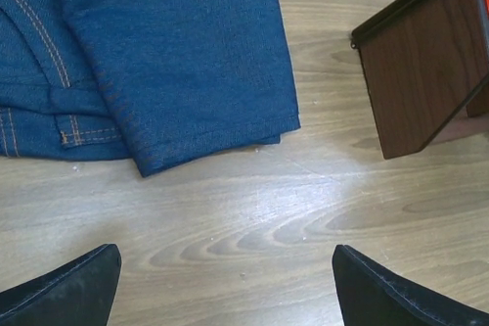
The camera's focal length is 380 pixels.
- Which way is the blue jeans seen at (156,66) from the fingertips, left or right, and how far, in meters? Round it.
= left by 0.06
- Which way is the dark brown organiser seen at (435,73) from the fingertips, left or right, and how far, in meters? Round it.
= right by 0.17
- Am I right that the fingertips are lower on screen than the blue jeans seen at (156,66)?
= yes
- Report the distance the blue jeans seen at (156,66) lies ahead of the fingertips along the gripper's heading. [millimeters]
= 190
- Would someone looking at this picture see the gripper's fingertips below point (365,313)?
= no
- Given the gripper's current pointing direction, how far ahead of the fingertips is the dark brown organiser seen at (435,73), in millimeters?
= 211
